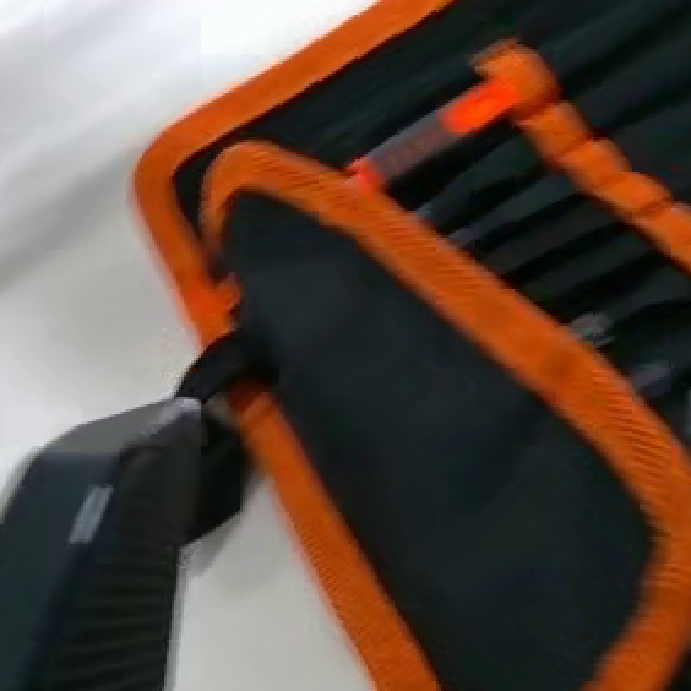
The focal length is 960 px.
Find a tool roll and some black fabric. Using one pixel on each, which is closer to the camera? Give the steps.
Tool roll: at (589, 182), depth ≈ 20.1 cm
Black fabric: at (508, 540), depth ≈ 15.5 cm
Depths: 15.5 < 20.1
Answer: black fabric
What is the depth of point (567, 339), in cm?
16.4
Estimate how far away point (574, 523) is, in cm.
15.1
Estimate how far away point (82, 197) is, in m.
0.289
